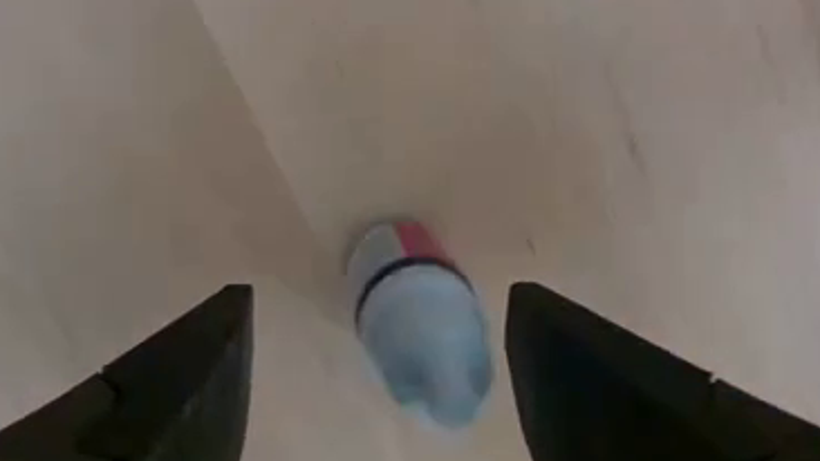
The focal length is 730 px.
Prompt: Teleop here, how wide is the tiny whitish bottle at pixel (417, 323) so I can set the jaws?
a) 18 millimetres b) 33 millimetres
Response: a

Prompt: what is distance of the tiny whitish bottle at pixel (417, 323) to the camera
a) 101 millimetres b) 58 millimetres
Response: a

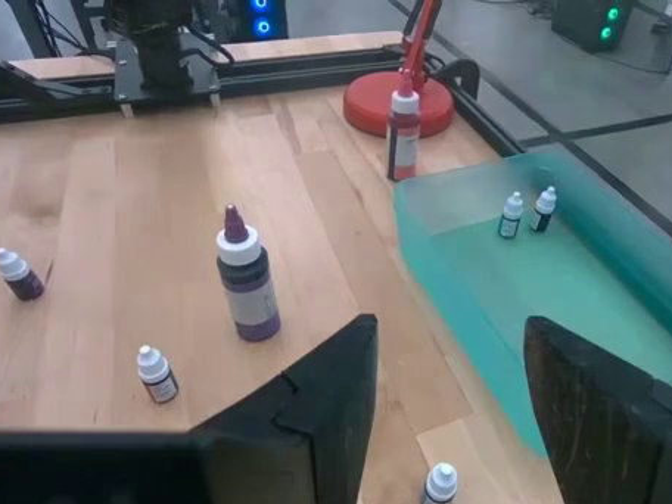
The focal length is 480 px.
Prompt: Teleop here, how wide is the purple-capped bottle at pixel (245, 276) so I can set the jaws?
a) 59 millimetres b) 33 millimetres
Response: b

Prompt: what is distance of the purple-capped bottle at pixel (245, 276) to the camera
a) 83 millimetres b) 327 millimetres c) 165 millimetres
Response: b

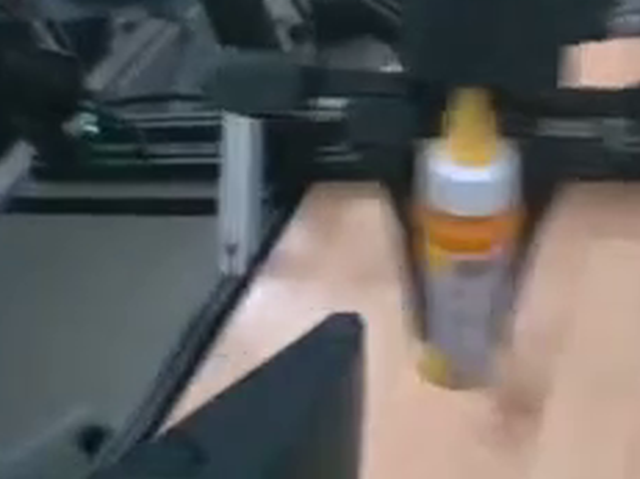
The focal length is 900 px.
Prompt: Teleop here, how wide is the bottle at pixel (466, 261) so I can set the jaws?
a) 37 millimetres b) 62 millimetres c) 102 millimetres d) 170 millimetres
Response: a

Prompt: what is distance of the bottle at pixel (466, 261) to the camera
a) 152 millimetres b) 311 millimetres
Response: b

